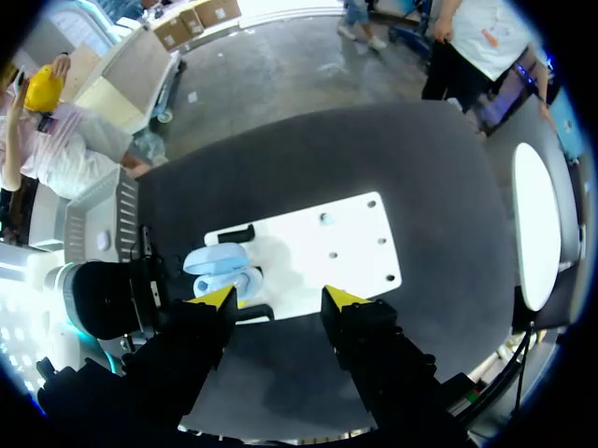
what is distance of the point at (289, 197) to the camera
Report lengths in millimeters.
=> It's 314 mm away.
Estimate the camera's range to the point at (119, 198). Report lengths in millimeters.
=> 286 mm from the camera.
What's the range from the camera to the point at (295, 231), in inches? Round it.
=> 12 in or so.
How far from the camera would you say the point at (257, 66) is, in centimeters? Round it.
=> I'd say 128 cm.
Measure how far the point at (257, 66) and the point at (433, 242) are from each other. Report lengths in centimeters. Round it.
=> I'd say 172 cm.
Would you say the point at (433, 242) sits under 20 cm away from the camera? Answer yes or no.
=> no
